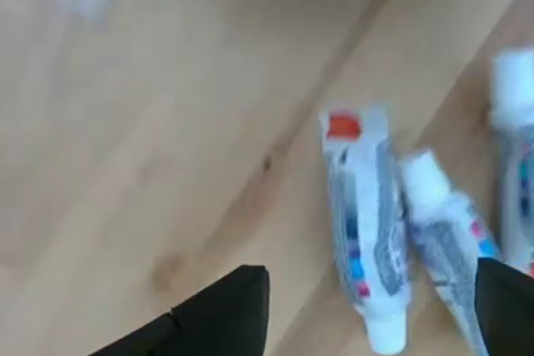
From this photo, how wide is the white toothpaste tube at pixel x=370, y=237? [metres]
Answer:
0.028 metres
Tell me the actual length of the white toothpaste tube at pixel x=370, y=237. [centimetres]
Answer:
10.1 centimetres
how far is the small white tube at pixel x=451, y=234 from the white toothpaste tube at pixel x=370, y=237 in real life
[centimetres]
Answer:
3.5 centimetres
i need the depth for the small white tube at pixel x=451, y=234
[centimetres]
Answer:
17.8 centimetres
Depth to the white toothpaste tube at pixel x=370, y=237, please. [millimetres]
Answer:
169 millimetres
